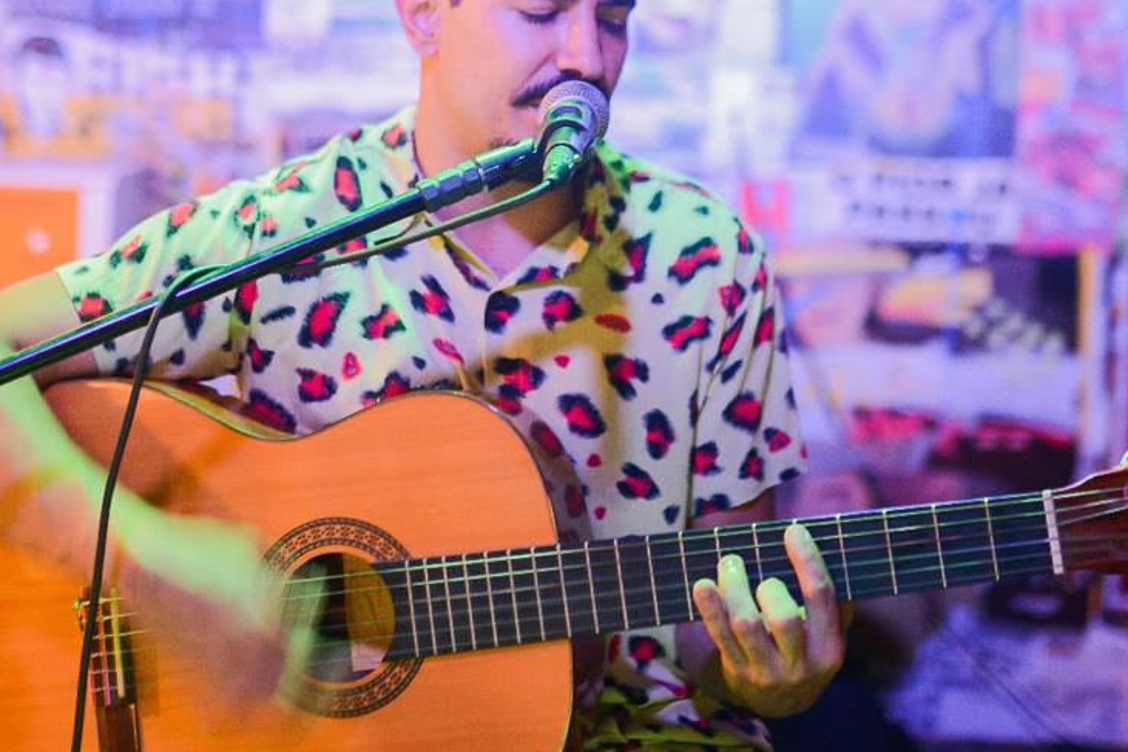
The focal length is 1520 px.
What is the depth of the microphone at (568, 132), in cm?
130.2
